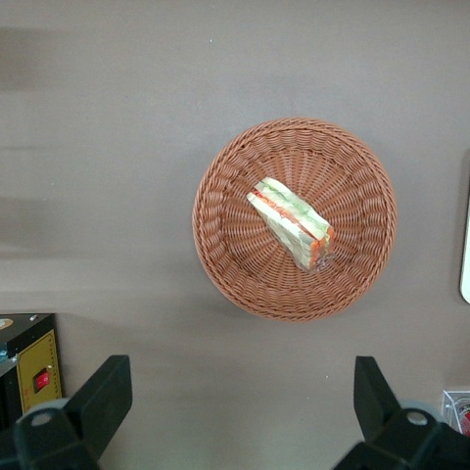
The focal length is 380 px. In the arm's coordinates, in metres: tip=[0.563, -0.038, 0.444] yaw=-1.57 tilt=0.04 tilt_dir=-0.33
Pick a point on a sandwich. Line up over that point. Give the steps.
Sandwich: pixel (293, 221)
Going straight down, the gripper lands at: (260, 238)
Error right in the picture ≈ 0.045 m
Error up in the picture ≈ 0.033 m
Picture right, in the arm's axes = (cos(yaw), sin(yaw)) = (cos(-1.57), sin(-1.57)) = (0.001, -1.000)
Picture up, in the arm's axes = (-sin(yaw), cos(yaw)) = (1.000, 0.001)
Move = error right × picture right + error up × picture up = 0.045 × (0.001, -1.000) + 0.033 × (1.000, 0.001) = (0.033, -0.045) m
Goal = tip + move = (0.563, -0.038) + (0.033, -0.045) = (0.596, -0.083) m
Length of the move = √(0.033² + (-0.045)²) = 0.056 m
Lined up already (within 0.02 m)? 0.056 ≥ 0.02, so no
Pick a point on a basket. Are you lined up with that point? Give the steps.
Basket: pixel (225, 246)
Going straight down, the gripper lands at: (260, 238)
Error right in the picture ≈ -0.054 m
Error up in the picture ≈ -0.010 m
Picture right, in the arm's axes = (cos(yaw), sin(yaw)) = (cos(-1.57), sin(-1.57)) = (0.001, -1.000)
Picture up, in the arm's axes = (-sin(yaw), cos(yaw)) = (1.000, 0.001)
Move = error right × picture right + error up × picture up = -0.054 × (0.001, -1.000) + (-0.010) × (1.000, 0.001) = (-0.010, 0.054) m
Goal = tip + move = (0.563, -0.038) + (-0.010, 0.054) = (0.553, 0.016) m
Length of the move = √((-0.010)² + 0.054²) = 0.055 m
Lined up (within 0.02 m)? 0.055 ≥ 0.02, so no
